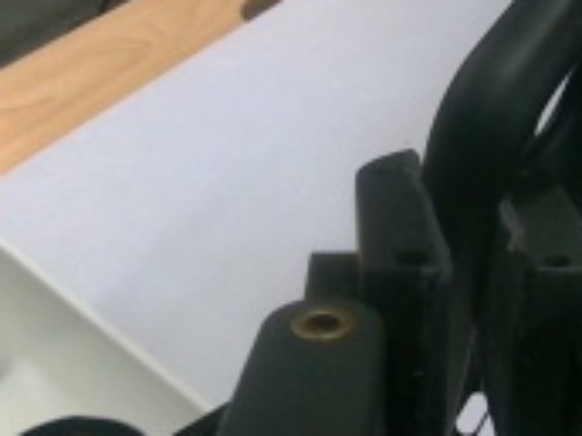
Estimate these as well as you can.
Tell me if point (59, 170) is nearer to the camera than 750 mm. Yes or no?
yes
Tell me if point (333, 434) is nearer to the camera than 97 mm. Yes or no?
yes
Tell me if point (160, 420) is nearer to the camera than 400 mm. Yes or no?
yes
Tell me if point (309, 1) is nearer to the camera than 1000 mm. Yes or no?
yes
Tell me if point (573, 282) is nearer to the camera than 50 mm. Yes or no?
no
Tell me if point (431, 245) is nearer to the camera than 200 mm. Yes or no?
yes
